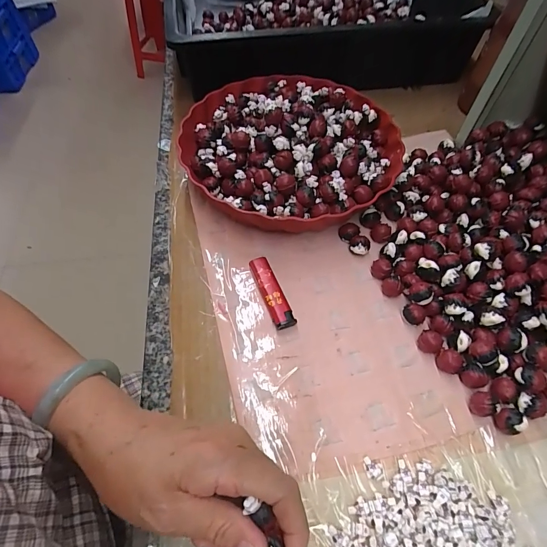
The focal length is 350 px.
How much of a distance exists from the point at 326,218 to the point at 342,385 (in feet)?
0.49

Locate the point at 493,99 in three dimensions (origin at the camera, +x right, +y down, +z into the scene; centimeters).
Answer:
(24.7, -19.5, 39.2)

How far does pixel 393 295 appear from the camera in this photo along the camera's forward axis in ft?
1.08

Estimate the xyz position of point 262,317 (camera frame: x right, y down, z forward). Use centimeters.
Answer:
(-1.0, 4.1, 31.9)

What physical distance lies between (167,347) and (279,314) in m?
0.10

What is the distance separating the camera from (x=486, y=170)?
1.235ft

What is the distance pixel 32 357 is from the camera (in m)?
0.24

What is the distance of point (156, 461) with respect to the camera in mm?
186

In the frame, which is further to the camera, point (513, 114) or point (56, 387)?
point (513, 114)

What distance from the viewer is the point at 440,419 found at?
0.908 feet

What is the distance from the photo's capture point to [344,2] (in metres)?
0.56

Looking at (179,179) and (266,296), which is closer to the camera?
(266,296)

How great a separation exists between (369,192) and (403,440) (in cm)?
23.0

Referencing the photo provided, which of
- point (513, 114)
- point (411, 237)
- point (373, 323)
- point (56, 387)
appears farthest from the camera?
point (513, 114)

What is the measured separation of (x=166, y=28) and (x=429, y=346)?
17.95 inches

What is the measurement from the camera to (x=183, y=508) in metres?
0.18

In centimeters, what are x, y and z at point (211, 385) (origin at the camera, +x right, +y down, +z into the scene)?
(-5.1, 9.3, 28.8)

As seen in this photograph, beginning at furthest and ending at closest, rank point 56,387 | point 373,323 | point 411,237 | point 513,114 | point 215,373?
point 513,114 → point 411,237 → point 373,323 → point 215,373 → point 56,387

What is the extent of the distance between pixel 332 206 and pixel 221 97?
0.744ft

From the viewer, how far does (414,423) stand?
27.5 cm

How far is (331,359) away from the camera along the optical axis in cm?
30.0

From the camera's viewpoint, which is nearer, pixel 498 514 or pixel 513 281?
pixel 498 514

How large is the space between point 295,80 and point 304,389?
1.305 feet
